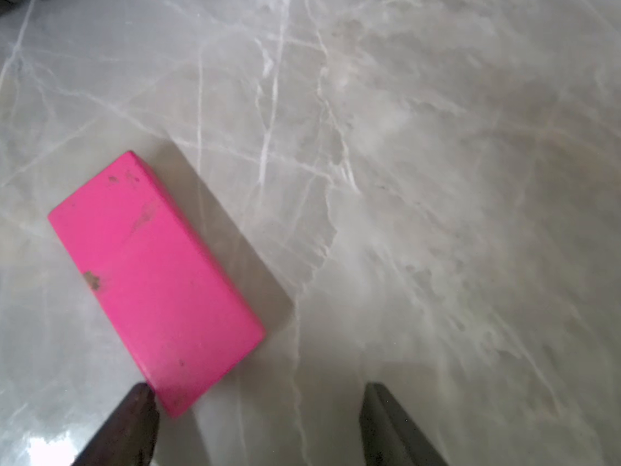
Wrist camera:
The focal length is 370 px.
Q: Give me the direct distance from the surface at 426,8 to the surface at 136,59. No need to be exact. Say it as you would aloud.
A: Ten centimetres
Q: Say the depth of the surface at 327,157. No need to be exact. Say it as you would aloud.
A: Twelve centimetres
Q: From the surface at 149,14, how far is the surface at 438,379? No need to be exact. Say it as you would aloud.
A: Fourteen centimetres
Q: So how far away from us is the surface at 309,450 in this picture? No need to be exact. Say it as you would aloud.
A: Ten centimetres
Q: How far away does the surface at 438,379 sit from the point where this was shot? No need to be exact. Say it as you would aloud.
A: Eleven centimetres
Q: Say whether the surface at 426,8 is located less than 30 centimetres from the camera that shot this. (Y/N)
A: Y
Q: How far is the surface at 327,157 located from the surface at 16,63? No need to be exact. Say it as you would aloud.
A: Eleven centimetres
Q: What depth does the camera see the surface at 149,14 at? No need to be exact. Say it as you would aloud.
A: Twelve centimetres
